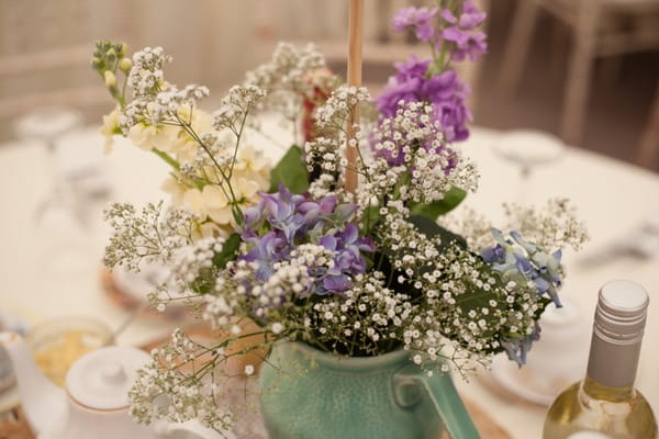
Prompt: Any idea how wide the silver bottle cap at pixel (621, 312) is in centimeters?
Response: 3.2 cm, roughly.

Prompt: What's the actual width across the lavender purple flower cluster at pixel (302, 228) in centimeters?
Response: Something like 8.3 cm.

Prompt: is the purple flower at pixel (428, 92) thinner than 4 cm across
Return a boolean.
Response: false

